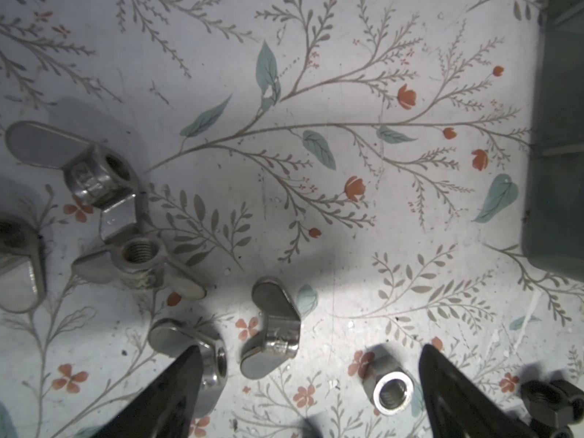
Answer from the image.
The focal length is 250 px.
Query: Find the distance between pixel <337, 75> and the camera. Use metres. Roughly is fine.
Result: 0.12 m
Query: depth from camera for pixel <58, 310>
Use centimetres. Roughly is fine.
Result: 12 cm
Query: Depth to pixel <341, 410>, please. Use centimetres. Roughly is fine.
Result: 14 cm
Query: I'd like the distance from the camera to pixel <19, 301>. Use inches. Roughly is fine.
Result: 4 in
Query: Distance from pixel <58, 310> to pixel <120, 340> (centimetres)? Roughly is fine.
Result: 3 cm
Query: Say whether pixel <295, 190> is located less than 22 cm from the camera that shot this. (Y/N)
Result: Y
